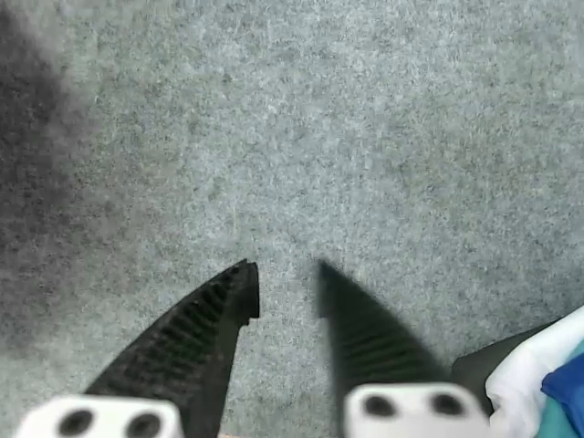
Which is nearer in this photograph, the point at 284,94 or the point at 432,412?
the point at 432,412

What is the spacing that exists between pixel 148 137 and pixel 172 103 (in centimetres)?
2.4

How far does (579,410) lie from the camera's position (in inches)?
6.87

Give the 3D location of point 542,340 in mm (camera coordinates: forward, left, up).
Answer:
(219, -135, -67)

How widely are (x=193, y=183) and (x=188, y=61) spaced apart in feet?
0.236

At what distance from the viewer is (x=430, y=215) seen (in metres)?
0.249

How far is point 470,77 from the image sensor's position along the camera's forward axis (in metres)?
0.248

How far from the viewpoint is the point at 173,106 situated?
245 millimetres

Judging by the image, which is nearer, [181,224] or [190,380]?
[190,380]

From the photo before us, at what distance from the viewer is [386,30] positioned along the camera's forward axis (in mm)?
246

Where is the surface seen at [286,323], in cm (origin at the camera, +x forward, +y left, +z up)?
(25.0, 0.0, -6.6)

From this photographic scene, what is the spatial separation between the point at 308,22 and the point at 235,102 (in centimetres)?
6.4

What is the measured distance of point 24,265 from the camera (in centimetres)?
24.7

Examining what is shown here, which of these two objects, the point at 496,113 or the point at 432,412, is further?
the point at 496,113

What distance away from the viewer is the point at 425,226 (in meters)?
0.249

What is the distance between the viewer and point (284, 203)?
0.248m

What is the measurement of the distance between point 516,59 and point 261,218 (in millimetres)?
180

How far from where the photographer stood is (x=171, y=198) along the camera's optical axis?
24.7 cm

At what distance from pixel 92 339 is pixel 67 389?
0.112 ft

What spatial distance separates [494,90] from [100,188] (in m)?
0.241

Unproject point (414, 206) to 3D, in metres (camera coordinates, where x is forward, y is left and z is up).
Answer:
(0.249, -0.077, 0.004)
